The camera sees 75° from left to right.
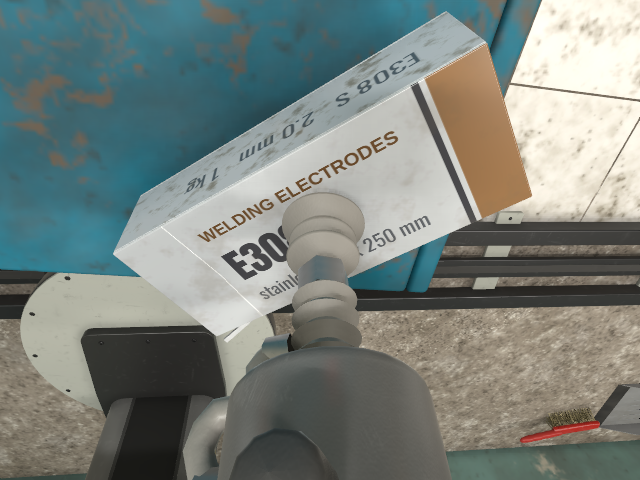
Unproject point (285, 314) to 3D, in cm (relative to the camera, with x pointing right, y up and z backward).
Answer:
(-8.9, -19.2, -107.9)

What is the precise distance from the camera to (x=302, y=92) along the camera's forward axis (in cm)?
15.2

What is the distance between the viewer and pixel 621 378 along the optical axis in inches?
54.72

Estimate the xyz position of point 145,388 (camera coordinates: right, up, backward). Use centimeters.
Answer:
(-32.8, -27.9, -78.7)

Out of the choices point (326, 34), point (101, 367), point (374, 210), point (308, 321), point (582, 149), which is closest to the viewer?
point (308, 321)

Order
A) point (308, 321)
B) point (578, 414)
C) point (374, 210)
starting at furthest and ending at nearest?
1. point (578, 414)
2. point (374, 210)
3. point (308, 321)

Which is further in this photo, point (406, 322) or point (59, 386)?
point (406, 322)

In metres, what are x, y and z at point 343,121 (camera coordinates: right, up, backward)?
(0.006, 0.030, -0.105)

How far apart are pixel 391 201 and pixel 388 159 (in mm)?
14

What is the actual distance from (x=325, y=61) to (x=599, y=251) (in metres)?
1.15

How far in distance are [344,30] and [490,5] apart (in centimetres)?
5.0

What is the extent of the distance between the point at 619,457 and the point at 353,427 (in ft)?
6.75

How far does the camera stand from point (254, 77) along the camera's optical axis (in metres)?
0.15

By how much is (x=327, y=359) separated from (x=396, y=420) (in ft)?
0.05

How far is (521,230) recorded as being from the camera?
0.94 m

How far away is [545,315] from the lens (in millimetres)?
1173

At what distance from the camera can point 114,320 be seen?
70.3cm

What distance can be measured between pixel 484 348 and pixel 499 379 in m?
0.18

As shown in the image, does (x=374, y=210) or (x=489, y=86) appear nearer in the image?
(x=489, y=86)

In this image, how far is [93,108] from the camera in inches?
5.87

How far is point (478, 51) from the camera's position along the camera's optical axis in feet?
0.31

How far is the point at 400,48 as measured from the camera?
0.12 metres

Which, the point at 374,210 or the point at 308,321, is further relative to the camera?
the point at 374,210
